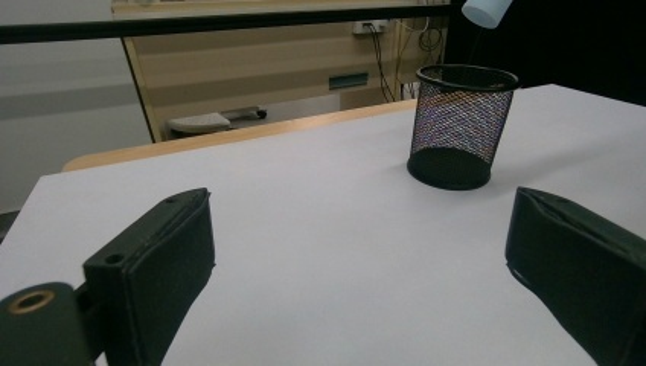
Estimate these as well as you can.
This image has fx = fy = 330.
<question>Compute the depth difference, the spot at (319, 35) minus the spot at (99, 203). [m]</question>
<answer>1.119 metres</answer>
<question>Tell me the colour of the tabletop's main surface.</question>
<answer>White</answer>
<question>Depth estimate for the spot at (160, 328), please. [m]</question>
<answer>0.071 metres</answer>
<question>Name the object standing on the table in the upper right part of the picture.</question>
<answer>A mesh pen holder</answer>
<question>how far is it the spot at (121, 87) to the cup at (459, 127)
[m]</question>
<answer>1.268 metres</answer>
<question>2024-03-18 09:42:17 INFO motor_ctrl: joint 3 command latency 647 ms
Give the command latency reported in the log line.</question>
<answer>647 ms</answer>
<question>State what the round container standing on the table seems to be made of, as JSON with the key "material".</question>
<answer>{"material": "metal mesh"}</answer>
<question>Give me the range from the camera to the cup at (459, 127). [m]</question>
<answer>0.286 metres</answer>
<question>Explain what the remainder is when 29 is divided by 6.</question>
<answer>The remainder is 5, because 6 times 4 is 24 and 29 minus 24 is 5.</answer>
